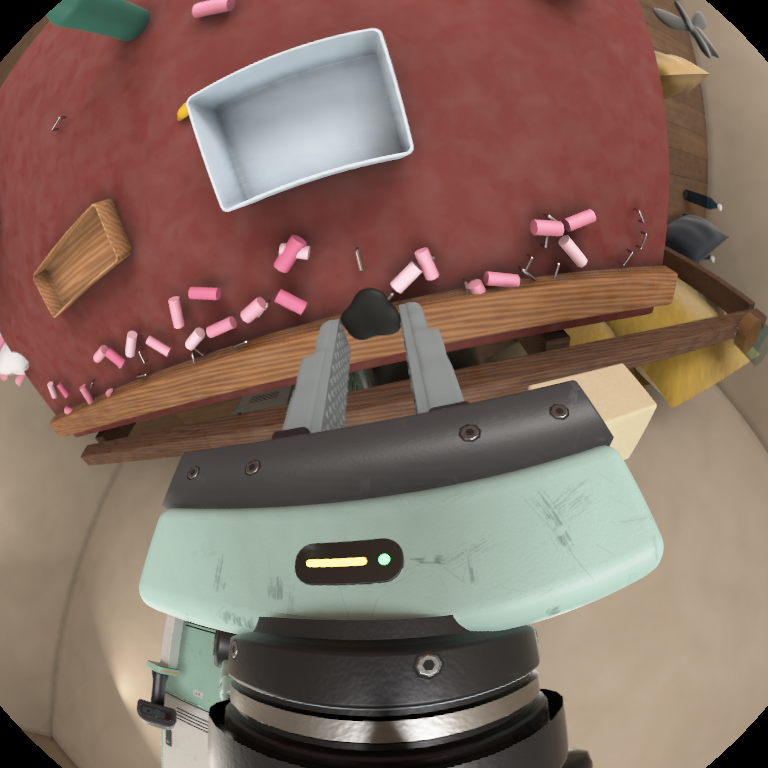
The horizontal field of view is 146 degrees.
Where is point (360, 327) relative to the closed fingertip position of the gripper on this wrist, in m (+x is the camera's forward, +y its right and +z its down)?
(-0.008, -0.006, 0.001)

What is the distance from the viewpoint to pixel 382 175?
0.322 metres

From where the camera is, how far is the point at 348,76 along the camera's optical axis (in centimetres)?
22.7

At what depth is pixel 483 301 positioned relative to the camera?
396 millimetres

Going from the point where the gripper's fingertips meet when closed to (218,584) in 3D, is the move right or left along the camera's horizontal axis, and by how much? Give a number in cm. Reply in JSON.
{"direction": "left", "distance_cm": 2.6}

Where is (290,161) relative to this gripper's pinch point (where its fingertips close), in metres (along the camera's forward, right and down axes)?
(0.147, -0.113, -0.253)

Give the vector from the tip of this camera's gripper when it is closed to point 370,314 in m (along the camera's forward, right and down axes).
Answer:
(-0.015, -0.001, -0.003)

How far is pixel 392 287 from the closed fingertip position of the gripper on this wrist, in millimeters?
299

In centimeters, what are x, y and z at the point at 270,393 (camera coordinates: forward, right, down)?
(121.3, -47.9, 4.0)

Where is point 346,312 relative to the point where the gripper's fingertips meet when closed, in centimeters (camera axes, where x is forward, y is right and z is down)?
(-1.0, -1.3, -0.6)

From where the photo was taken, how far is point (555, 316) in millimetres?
411

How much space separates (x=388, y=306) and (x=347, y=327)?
2.5cm

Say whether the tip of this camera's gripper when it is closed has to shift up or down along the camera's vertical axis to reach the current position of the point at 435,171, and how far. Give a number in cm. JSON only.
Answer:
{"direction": "up", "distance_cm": 24.5}

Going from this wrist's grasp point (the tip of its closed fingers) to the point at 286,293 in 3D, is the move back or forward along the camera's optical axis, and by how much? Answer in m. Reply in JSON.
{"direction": "forward", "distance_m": 0.247}

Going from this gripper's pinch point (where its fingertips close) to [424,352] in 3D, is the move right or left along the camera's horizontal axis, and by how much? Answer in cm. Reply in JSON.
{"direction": "right", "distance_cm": 2.0}

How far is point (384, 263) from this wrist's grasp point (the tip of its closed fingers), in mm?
289

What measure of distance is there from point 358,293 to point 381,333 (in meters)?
0.022

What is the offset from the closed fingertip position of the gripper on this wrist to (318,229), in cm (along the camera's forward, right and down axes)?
(21.5, -8.3, -18.0)

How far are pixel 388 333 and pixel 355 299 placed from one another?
2.2 centimetres

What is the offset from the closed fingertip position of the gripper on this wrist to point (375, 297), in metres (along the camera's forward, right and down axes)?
(-0.022, 0.002, -0.010)
